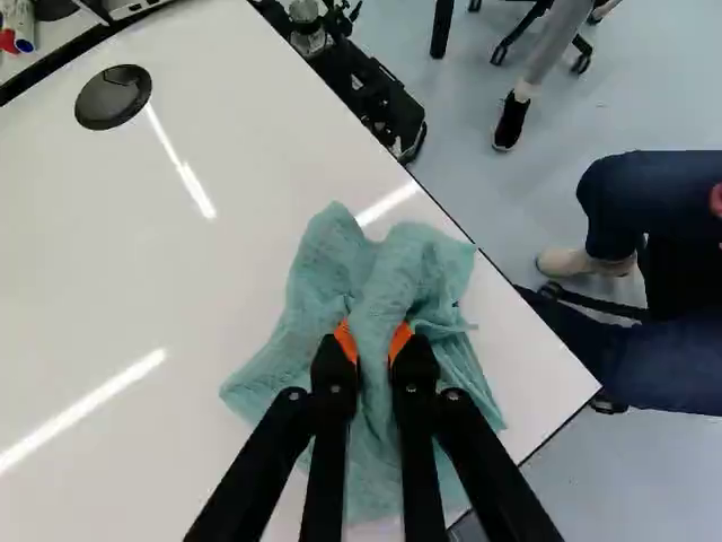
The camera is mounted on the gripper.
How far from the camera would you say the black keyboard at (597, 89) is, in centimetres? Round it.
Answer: This image doesn't seem to have a black keyboard in it.
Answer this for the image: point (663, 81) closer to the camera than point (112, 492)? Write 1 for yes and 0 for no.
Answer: 0
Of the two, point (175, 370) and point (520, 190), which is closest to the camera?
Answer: Point (175, 370).
